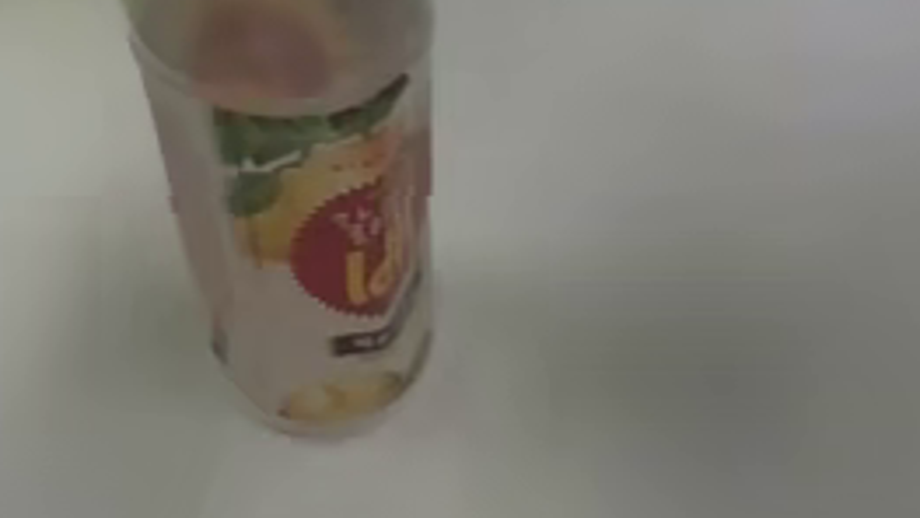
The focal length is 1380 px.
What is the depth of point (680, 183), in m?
0.462
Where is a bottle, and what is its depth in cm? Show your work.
Pixel: (281, 26)
Edge pixels: (147, 87), (432, 16)
Size in pixels = √((432 − 147)² + (87 − 16)²) = 294 px
Physical size ≈ 6.3 cm
Depth = focal length × physical size ÷ size in pixels = 1380 × 6.3 ÷ 294 = 29.6 cm
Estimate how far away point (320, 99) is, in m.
0.287
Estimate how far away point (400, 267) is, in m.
0.355
